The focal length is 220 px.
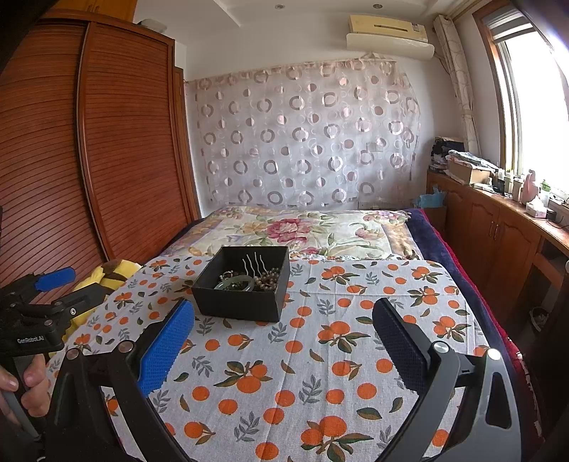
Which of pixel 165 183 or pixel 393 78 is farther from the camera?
pixel 393 78

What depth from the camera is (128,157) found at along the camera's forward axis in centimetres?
84.5

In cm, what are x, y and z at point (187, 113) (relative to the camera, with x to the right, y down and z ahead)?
(-106.4, -140.5, 198.1)

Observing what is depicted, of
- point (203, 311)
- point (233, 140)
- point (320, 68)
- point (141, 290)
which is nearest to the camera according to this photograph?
point (203, 311)

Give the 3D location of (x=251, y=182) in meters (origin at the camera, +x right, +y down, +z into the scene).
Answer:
(-0.338, -0.599, 2.234)

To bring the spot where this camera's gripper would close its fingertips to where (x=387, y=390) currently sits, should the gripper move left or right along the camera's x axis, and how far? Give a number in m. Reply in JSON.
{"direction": "right", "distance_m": 0.110}

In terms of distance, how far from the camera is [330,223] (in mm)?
1277

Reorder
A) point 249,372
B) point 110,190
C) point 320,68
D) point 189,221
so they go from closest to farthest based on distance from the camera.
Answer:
point 249,372
point 110,190
point 189,221
point 320,68

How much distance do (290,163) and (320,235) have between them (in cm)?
117.4

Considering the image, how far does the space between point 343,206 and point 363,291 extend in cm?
194.7

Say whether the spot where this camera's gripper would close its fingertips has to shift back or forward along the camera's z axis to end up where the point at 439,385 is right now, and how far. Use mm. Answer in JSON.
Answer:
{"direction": "back", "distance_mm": 86}

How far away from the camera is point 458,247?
4.356ft

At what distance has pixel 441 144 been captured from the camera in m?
1.529

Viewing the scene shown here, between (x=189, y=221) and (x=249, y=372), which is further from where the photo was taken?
(x=189, y=221)

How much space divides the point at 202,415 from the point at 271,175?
2.166 m

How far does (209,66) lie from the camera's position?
172.2 centimetres

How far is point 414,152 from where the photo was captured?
1.758 m

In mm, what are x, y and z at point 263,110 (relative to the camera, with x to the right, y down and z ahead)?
(-198, -1271, 1883)

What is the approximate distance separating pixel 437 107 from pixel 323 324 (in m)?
2.406

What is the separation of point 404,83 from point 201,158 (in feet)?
7.520

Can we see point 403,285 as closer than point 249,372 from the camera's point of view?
No

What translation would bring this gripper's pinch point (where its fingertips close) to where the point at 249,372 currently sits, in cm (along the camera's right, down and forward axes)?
(-4.2, 12.0, 9.3)

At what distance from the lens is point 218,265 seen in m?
0.378

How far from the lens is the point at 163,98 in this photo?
3.316 feet

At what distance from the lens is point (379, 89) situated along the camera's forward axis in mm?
1566

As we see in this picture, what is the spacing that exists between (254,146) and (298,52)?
112.4 centimetres

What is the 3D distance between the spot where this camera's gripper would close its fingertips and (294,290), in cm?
23.6
